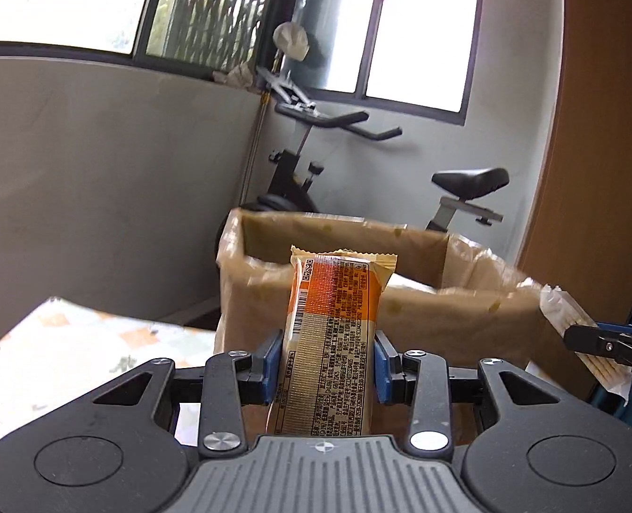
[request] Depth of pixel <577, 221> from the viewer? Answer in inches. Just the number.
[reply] 20.4
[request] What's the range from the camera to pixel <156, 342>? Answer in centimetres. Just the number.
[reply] 42.7
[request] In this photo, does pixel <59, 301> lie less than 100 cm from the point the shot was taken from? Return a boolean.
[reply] true
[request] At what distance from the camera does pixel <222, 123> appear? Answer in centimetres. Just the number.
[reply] 115.2
